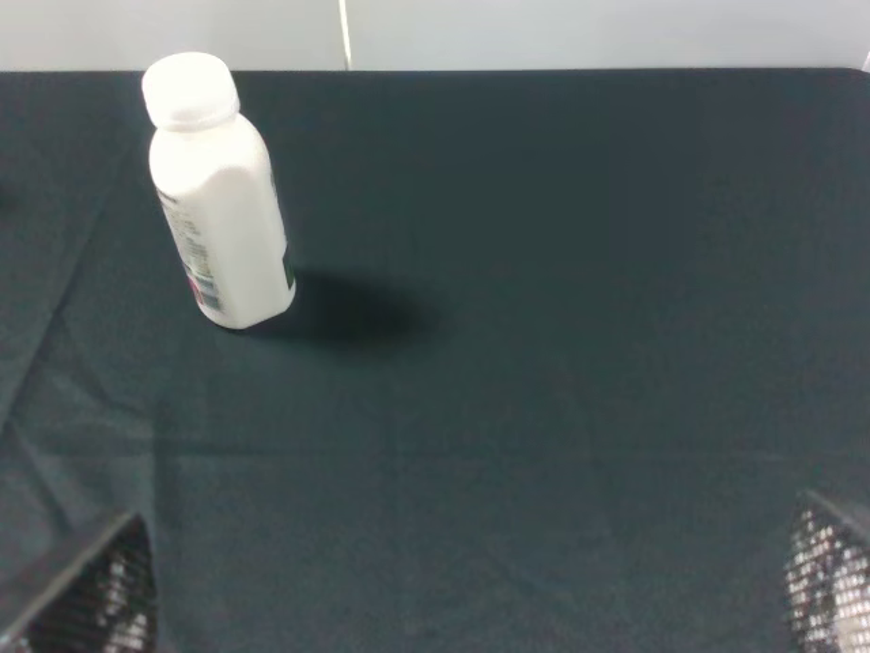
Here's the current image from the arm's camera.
Operator: how long is the thing, the wider white-capped bottle
I need it in cm. Answer in JSON.
Robot: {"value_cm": 15.3}
Operator: What's the grasp width for the wider white-capped bottle? I need it in cm. Answer in JSON.
Robot: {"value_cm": 5.6}
Operator: Tell me the distance from the camera to the wider white-capped bottle. I need it in cm. Answer in JSON.
Robot: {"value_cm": 39.7}
